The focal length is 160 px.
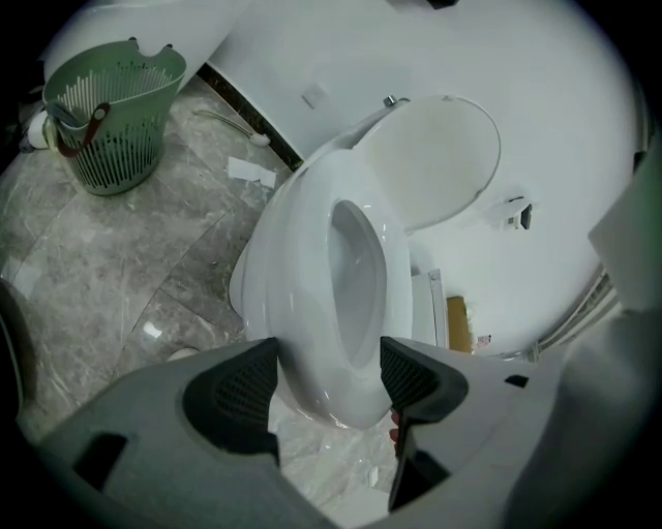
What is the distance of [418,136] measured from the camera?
0.299 metres

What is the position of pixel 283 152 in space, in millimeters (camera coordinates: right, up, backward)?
(-254, 590, -718)

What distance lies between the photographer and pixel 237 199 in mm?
517

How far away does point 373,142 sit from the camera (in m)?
0.324

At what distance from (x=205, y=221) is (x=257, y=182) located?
0.986ft

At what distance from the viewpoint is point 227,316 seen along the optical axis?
0.408 metres

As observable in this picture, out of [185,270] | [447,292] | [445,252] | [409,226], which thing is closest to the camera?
[185,270]

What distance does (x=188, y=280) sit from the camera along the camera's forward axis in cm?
34.7

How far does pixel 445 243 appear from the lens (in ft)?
2.915

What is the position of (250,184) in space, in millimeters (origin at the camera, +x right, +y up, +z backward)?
(-339, 327, -575)

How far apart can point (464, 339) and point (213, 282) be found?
1640 millimetres

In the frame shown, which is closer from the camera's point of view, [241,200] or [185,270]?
[185,270]

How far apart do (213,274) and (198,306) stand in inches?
4.14

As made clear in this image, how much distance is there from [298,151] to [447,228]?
3.160ft

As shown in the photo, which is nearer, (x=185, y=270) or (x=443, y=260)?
(x=185, y=270)

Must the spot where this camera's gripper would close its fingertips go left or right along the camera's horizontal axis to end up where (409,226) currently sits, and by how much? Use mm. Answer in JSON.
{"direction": "right", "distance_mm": 244}

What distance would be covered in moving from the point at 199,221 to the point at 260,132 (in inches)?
24.06

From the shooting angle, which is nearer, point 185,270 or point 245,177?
point 185,270

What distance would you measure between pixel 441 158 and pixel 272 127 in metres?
0.779

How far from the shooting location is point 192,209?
0.385 meters

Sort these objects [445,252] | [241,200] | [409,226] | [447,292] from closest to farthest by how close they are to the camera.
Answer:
1. [409,226]
2. [241,200]
3. [445,252]
4. [447,292]

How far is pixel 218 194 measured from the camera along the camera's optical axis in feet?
1.517

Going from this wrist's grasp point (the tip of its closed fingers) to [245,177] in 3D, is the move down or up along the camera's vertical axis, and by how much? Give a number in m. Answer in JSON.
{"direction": "up", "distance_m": 0.412}

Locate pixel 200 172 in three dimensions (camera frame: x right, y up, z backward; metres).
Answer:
(-0.469, 0.322, -0.412)

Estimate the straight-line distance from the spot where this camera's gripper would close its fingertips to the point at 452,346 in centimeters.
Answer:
146.9

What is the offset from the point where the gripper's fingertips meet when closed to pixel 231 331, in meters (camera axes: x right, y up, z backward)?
(-0.314, -0.159, -0.296)

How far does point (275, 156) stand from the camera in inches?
28.41
